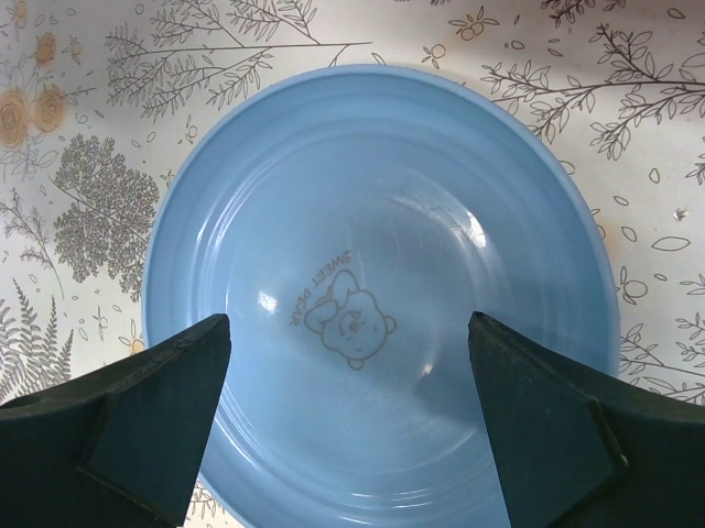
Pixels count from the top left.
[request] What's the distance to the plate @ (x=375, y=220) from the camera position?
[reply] Its depth is about 18.8 centimetres.
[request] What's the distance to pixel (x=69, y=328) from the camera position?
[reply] Its depth is about 27.3 centimetres.
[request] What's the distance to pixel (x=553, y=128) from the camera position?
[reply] Its depth is about 16.0 centimetres.
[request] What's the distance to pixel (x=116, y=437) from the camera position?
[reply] Its depth is about 7.8 centimetres.
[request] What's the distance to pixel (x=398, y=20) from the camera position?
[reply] Its depth is about 18.2 centimetres.
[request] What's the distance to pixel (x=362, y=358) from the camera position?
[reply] Its depth is about 18.9 centimetres.
